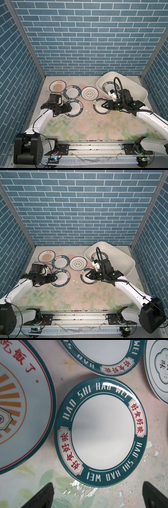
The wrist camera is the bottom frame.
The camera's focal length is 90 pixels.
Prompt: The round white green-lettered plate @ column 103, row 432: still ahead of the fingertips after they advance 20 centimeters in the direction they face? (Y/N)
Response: N

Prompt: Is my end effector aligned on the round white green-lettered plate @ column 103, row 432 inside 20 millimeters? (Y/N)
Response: Y

